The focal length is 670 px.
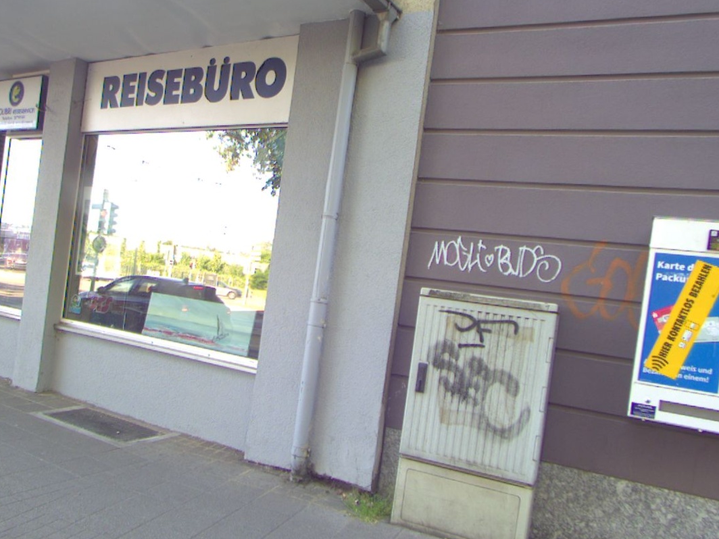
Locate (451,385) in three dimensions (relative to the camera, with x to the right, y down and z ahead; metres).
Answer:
(0.52, 0.65, 3.99)

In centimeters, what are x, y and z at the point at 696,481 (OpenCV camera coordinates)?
(178, 110, 387)

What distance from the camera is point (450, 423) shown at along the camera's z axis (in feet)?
12.9

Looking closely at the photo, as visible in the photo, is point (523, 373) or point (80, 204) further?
point (80, 204)

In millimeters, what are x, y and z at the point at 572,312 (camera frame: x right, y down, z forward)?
(1208, 244, 4110)

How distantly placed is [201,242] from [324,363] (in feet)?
19.6

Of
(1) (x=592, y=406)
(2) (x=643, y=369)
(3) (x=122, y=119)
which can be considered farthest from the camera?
(3) (x=122, y=119)

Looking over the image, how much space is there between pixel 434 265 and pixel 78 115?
12.8 ft

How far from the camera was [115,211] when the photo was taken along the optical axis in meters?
6.05

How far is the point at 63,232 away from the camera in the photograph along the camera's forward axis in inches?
241

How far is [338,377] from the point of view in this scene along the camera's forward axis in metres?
4.53

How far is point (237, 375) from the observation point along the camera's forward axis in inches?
202

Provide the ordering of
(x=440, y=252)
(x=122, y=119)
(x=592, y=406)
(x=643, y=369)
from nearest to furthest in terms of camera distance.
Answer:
1. (x=643, y=369)
2. (x=592, y=406)
3. (x=440, y=252)
4. (x=122, y=119)

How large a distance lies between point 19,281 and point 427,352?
15.2 feet

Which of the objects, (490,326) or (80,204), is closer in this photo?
(490,326)

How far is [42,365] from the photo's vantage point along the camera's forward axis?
6.04m

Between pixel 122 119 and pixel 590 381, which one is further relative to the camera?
pixel 122 119

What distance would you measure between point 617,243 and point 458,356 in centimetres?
109

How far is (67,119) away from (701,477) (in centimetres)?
568

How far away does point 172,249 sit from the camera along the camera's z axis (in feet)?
33.2

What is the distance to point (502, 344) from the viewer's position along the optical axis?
12.8 feet

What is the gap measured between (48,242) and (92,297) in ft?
2.62

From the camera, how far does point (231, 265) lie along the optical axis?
9.69 meters
